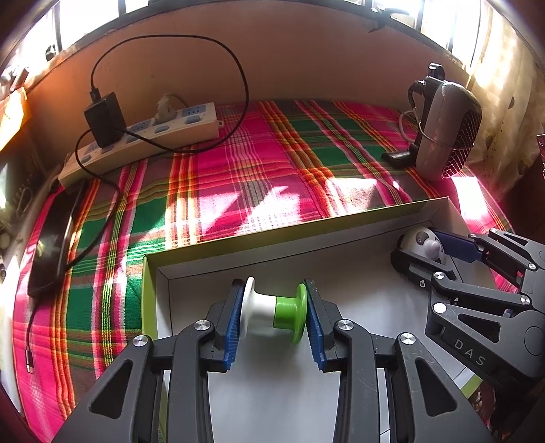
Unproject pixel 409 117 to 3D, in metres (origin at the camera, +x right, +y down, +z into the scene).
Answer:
(0.296, -0.247, 0.333)

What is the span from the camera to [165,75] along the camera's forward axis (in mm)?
233

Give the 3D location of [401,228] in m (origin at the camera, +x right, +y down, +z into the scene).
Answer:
(0.111, -0.003, 0.158)

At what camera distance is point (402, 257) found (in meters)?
0.131

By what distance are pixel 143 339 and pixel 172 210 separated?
12.2 cm

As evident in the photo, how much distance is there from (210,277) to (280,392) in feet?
0.276

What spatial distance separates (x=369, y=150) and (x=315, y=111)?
0.403ft

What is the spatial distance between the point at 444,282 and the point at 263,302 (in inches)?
3.95

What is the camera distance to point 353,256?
143 millimetres

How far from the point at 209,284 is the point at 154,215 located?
8.6 cm

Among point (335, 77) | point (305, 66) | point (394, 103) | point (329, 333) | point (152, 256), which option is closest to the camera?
point (329, 333)

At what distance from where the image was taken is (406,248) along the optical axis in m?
0.135

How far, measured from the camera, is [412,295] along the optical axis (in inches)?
4.96

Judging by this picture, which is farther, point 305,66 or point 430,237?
point 305,66

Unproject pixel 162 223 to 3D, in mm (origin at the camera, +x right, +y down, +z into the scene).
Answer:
(-91, -7, 157)

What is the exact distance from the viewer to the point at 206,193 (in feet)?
0.583

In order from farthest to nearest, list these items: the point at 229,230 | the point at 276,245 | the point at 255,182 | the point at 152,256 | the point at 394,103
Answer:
the point at 394,103 → the point at 255,182 → the point at 229,230 → the point at 276,245 → the point at 152,256

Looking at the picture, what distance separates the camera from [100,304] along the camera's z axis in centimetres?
11.4

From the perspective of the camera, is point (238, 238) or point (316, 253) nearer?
point (238, 238)

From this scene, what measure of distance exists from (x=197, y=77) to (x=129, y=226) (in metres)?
0.261

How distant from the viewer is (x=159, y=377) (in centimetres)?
6.0

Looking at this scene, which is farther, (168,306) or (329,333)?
(168,306)

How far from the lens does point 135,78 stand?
0.703 feet
